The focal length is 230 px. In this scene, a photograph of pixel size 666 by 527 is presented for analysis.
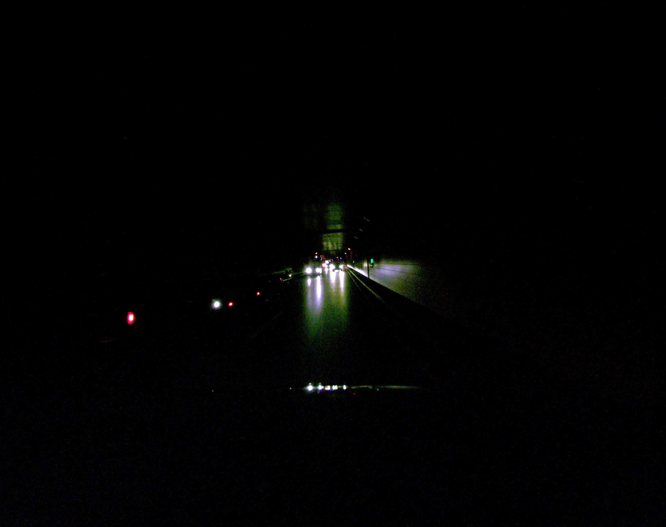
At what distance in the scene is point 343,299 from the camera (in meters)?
10.6

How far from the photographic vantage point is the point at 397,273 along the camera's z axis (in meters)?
9.51

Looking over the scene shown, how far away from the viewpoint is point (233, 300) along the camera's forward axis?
5.42 metres

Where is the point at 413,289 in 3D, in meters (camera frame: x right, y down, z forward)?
(2.53, 0.76, 7.53)

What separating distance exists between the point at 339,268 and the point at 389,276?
106 ft

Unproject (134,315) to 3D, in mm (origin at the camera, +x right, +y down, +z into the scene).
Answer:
(-2377, 582, 2782)

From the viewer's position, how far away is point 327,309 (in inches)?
331

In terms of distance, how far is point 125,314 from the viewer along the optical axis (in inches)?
102

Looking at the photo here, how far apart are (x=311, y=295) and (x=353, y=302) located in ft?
10.4

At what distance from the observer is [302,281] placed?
2250 centimetres

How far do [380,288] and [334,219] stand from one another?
6.17 meters

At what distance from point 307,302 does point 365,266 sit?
1275 centimetres

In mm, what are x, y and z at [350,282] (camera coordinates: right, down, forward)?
(1311, 1295, 18909)

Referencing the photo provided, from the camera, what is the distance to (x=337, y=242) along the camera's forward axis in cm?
3653

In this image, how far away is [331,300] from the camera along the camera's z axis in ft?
33.6

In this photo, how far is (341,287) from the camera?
50.8 ft
